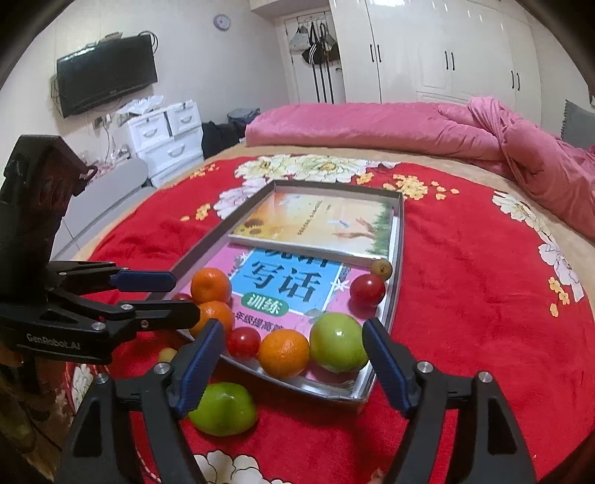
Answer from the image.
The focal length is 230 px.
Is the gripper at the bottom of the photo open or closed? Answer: Open
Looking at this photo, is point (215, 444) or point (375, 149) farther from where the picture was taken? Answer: point (375, 149)
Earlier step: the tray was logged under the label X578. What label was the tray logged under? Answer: X578
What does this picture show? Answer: A robot gripper reaches over a red floral bedspread toward a shallow tray holding books and round fruit, with a second robot arm at the left and a bedroom behind.
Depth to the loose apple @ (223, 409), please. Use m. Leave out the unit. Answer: 0.125
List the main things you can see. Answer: Robot arm, gripper, tray, books, round fruit, bed, pink quilt, TV, drawers, cabinets, clock
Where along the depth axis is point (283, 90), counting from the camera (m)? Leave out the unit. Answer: 2.651
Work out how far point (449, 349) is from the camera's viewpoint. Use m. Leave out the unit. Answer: 0.150
